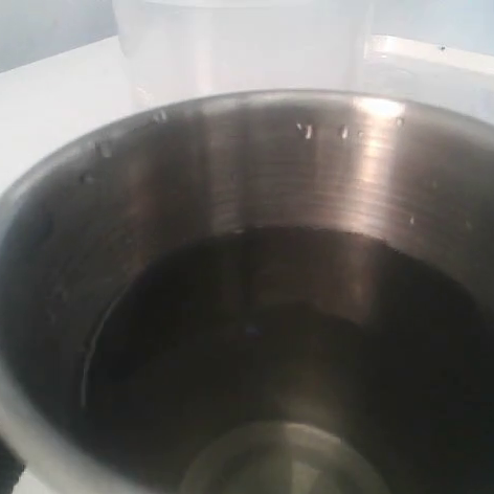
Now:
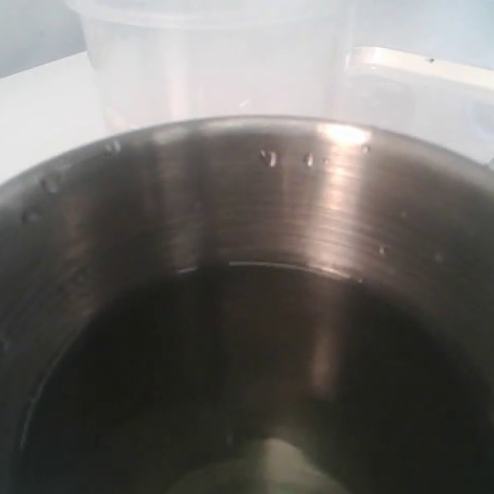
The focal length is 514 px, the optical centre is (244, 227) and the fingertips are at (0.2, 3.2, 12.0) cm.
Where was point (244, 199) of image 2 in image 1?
[280, 170]
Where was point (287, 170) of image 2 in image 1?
[322, 142]
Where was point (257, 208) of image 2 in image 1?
[292, 179]
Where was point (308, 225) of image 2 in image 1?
[340, 196]
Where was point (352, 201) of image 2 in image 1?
[384, 172]
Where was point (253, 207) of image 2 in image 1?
[288, 178]
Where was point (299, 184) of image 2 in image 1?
[333, 156]
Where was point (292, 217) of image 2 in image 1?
[325, 188]
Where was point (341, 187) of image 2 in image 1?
[374, 159]
